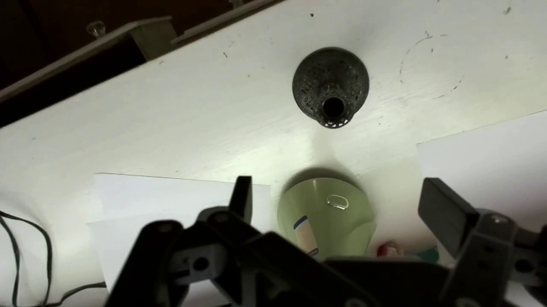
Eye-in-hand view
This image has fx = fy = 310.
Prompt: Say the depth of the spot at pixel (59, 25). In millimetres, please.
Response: 1259 mm

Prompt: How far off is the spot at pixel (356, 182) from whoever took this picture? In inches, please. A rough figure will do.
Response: 18 in

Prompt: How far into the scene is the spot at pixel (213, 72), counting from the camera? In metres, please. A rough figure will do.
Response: 0.40 m

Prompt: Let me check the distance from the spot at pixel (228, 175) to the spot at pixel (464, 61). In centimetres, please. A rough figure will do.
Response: 34 cm

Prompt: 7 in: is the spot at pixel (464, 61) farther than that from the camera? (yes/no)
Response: yes

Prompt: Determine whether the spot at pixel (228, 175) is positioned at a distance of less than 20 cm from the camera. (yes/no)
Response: no

